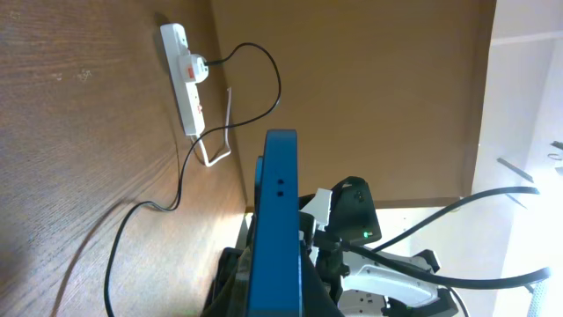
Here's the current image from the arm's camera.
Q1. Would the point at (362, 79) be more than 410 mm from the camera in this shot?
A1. Yes.

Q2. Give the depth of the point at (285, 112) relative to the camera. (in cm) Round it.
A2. 92 cm.

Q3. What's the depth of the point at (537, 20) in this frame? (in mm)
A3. 1779 mm.

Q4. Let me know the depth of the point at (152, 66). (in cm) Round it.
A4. Roughly 46 cm.

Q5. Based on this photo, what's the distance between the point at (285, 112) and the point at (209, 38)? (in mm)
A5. 311 mm

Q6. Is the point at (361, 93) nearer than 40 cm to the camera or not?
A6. No.

